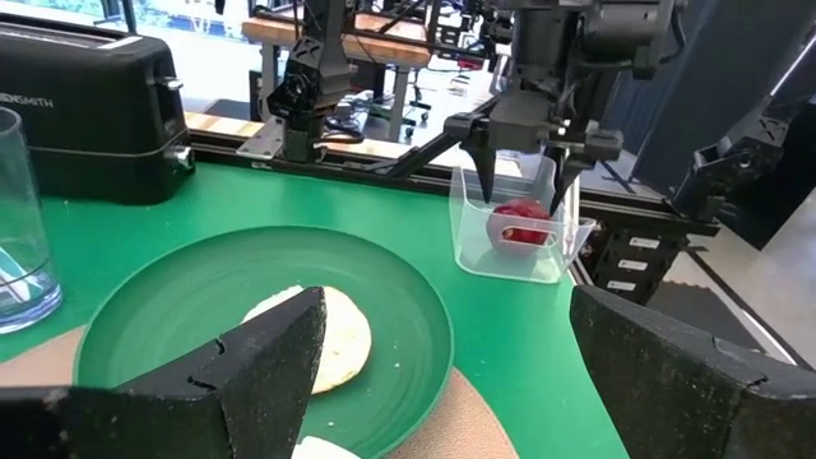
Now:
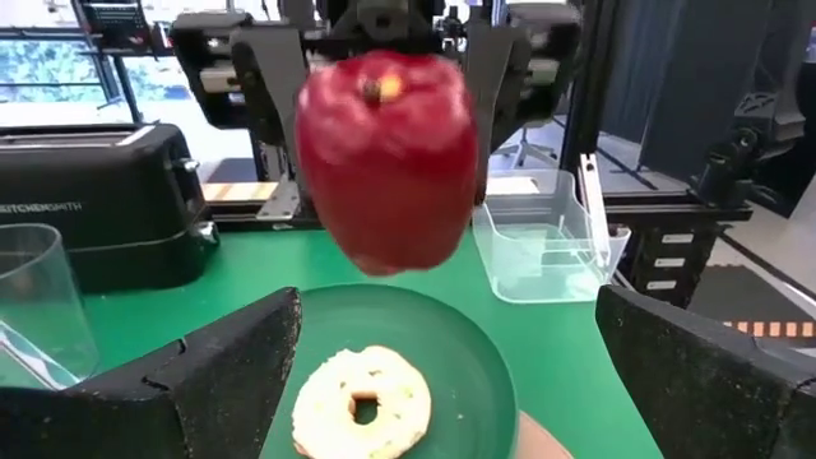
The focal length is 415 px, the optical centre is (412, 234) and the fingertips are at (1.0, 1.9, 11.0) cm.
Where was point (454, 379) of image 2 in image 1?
[398, 331]
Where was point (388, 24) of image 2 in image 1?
out of view
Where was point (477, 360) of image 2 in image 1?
[424, 316]
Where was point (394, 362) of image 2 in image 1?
[343, 305]
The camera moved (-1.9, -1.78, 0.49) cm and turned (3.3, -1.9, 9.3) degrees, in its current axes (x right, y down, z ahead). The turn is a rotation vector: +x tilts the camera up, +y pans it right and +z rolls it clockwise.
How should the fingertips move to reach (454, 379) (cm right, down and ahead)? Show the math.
Match in image 1: (398, 331)
Lens distortion: small
With the camera's turn undone = (398, 331) rotated by (-3.3, 1.9, -9.3) degrees = (430, 356)
Disparity in x = 430 - 454 = -24 px
Pixels from centre = 430 - 412 = 18 px
Depth = (focal length * move right - pixels from centre * move ahead) / disparity = (415 * (-1.9) - 18 * 0.49) / (-24) = (-788.5 - 8.82) / (-24) = -797.32 / (-24) = 33.2 cm
Right of the camera = (x - centre x) * depth / focal length = (454 - 412) * 33.2 / 415 = 3.4 cm
Down from the camera = (y - centre y) * depth / focal length = (379 - 234) * 33.2 / 415 = 11.6 cm
From the fingertips = (right, down, depth) - fingertips = (3.4, 11.6, 33.2) - (1.0, 1.9, 11.0) = (2.4, 9.7, 22.2) cm
If I closed now, would that point be between the fingertips? no
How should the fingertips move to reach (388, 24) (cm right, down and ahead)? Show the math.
Match in image 1: out of view, so can't triangulate
Depth: about 19.0 cm
Right of the camera = (x - centre x) * depth / focal length = (388 - 412) * 19.0 / 415 = -1.1 cm
Down from the camera = (y - centre y) * depth / focal length = (24 - 234) * 19.0 / 415 = -9.6 cm
From the fingertips = (right, down, depth) - fingertips = (-1.1, -9.6, 19.0) - (1.0, 1.9, 11.0) = (-2.1, -11.5, 8.0) cm
If I closed now, would that point be between the fingertips? no
